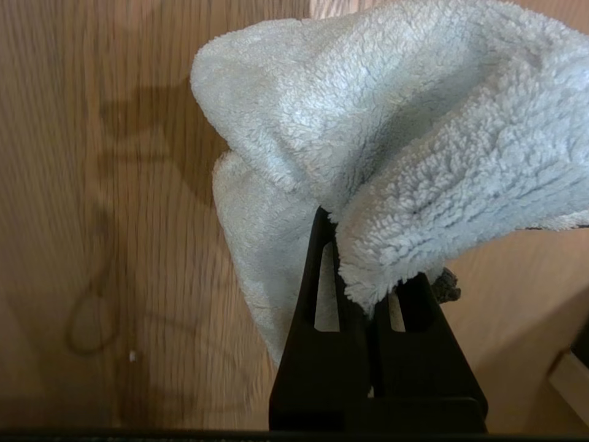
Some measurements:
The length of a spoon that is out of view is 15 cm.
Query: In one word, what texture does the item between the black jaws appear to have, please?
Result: Fluffy
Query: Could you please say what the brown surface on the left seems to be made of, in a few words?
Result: Wood, or a wood-look material
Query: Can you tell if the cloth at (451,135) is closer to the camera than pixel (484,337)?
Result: yep
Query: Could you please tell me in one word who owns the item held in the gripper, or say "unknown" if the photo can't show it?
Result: Unknown
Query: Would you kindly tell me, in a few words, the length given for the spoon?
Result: 15 cm
